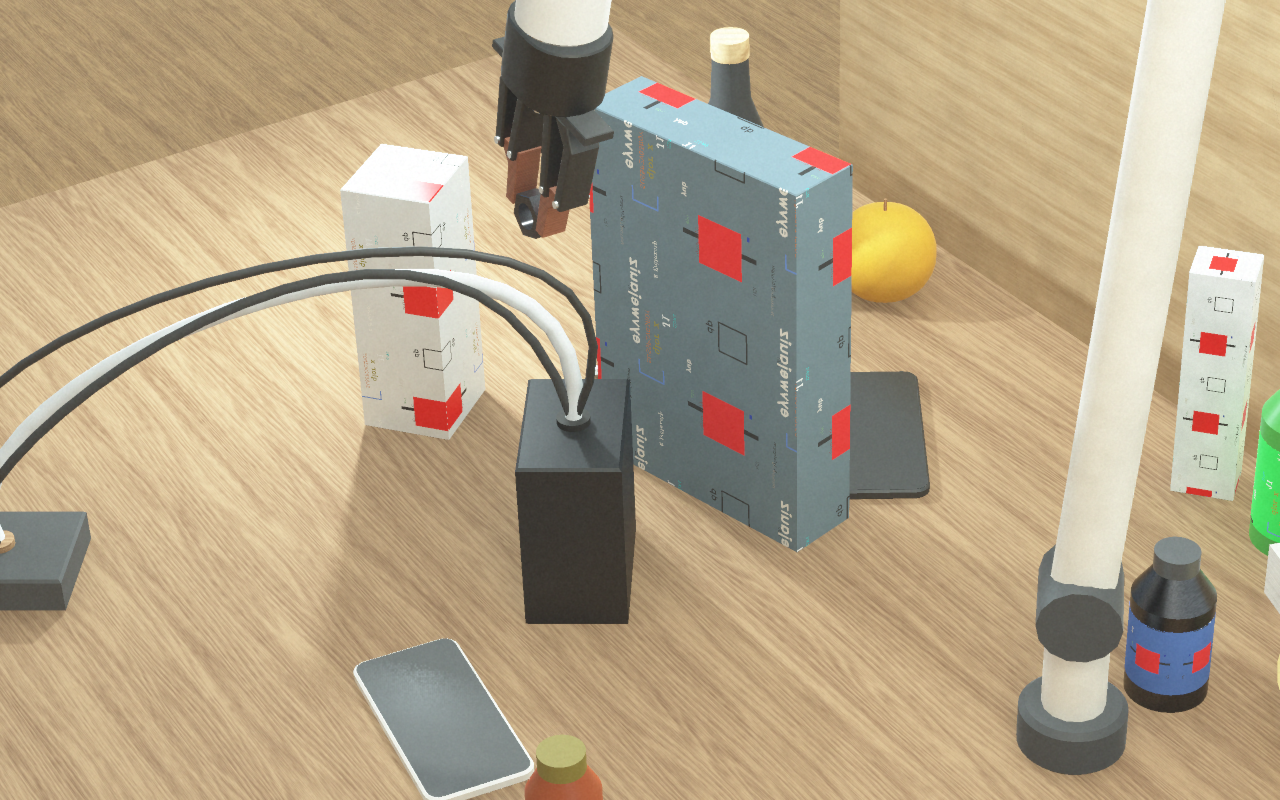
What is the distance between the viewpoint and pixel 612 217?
1.983 m

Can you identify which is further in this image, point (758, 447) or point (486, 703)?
point (758, 447)

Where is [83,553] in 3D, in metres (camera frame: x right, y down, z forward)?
(-0.400, 0.110, 2.012)

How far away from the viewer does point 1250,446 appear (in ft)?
8.363

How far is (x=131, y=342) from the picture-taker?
226.0 cm

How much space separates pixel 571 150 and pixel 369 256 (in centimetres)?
25.8

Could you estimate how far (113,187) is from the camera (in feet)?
8.126

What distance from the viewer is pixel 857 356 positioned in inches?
86.90

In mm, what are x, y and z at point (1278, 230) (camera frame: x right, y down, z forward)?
(551, -146, 2418)

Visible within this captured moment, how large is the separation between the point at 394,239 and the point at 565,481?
27.7 cm

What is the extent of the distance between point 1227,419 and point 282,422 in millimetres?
712

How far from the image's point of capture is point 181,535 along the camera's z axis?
6.682 feet

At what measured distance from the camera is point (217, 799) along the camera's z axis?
179.5 cm

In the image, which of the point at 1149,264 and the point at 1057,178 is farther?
the point at 1057,178

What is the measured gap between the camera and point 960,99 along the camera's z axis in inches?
108.85

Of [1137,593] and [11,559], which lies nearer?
[1137,593]

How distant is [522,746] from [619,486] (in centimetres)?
18.5
